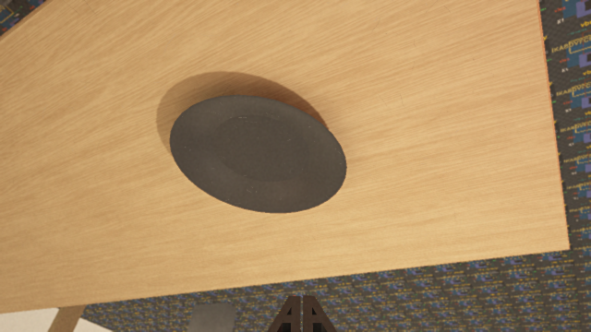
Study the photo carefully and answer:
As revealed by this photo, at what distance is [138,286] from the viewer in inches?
35.44

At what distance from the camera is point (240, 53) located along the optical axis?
36.6cm

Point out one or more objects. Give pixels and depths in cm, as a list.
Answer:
- plate [258,154]: 47.0 cm

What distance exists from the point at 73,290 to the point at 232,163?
76.7 cm

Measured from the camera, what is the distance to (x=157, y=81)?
40.7cm

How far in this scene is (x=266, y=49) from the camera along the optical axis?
35.9cm

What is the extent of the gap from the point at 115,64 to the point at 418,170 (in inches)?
14.01

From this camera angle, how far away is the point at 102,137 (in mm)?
493

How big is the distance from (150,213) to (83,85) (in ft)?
0.857

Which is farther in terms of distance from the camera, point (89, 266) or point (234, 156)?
point (89, 266)

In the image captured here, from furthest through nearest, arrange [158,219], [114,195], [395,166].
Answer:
[158,219]
[114,195]
[395,166]

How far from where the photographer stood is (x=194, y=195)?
0.567 meters

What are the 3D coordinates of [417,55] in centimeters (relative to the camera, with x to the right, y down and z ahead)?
(10.9, -9.8, 34.3)

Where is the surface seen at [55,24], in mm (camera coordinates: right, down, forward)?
(-230, -136, 369)

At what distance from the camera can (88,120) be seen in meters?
0.470

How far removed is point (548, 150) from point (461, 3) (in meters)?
0.207

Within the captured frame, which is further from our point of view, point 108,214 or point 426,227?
point 108,214

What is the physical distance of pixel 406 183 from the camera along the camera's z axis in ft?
1.582
